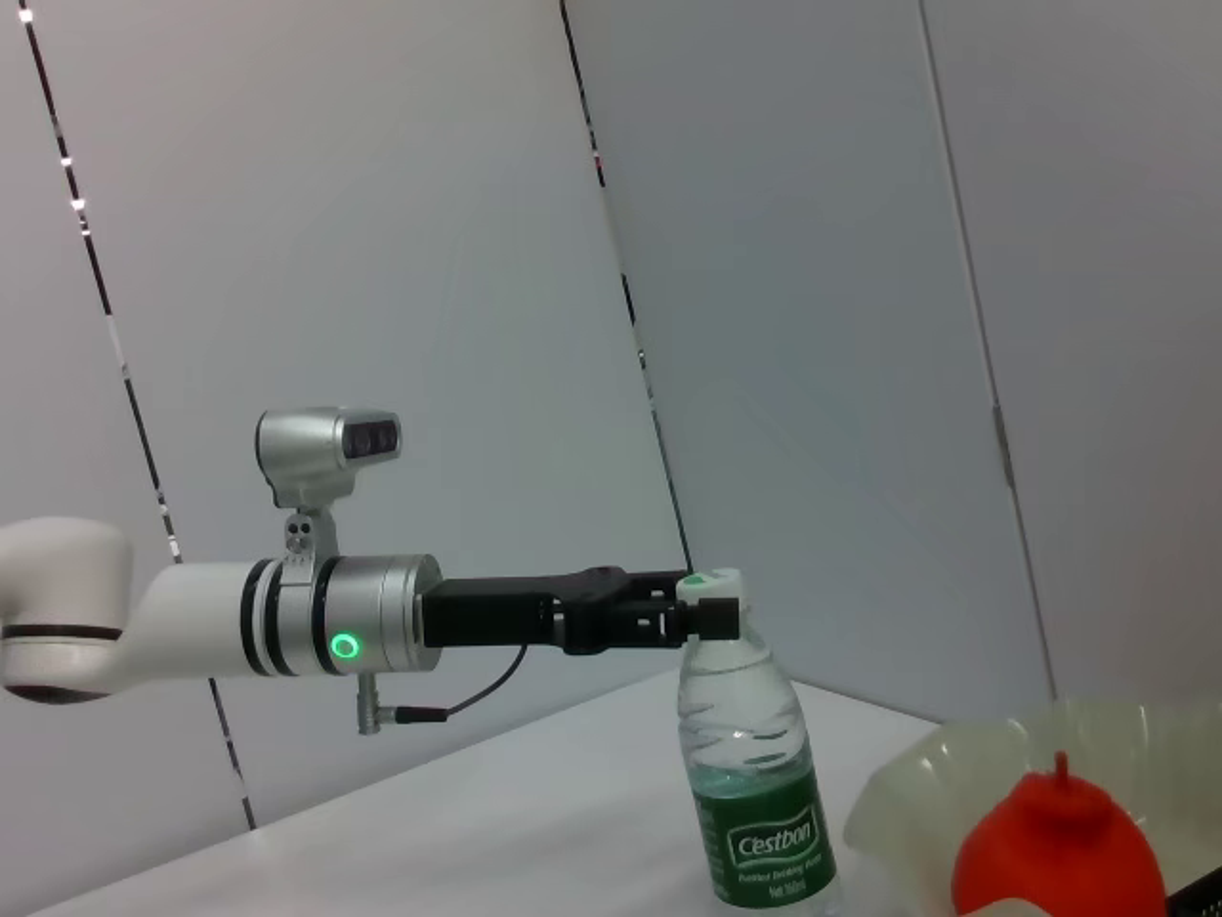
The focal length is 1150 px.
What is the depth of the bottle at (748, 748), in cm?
53.3
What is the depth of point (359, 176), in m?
0.907
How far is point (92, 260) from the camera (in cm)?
83.6
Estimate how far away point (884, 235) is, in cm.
69.6
